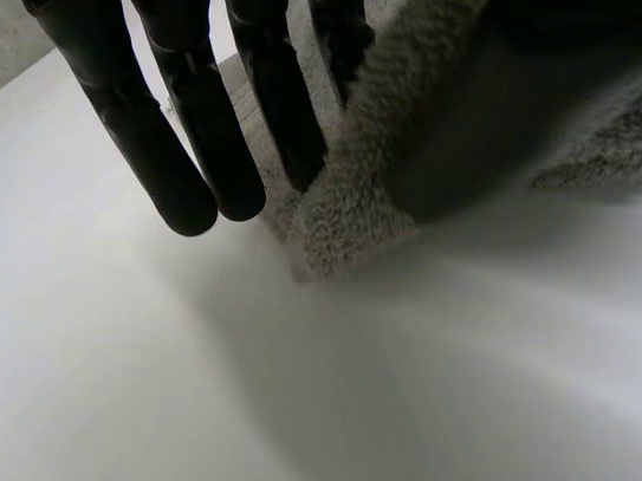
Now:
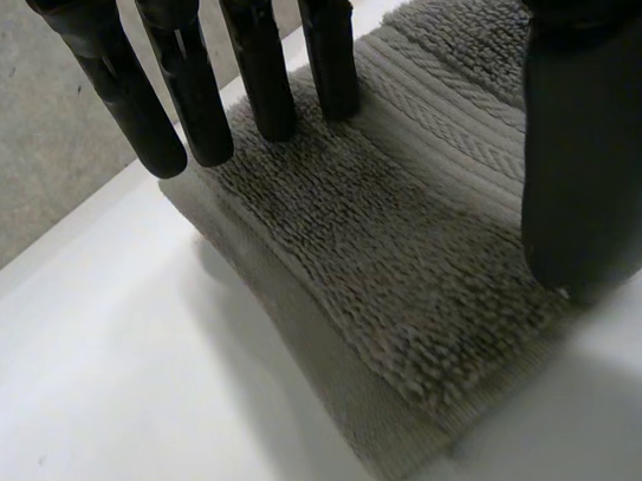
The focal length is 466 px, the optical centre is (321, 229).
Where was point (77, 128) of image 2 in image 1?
out of view
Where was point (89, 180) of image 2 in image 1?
out of view
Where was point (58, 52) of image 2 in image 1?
out of view
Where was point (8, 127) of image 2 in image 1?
out of view
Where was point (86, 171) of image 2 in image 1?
out of view
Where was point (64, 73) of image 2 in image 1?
out of view
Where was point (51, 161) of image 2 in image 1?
out of view
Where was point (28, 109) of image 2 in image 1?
out of view
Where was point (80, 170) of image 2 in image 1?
out of view
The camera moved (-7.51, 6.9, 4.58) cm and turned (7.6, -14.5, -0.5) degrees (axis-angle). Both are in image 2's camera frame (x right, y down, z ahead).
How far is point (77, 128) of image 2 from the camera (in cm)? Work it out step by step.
In image 1: out of view, so can't triangulate
Depth ≈ 54.2 cm
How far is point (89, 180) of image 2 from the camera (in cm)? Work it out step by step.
In image 1: out of view, so can't triangulate
Depth ≈ 56.0 cm
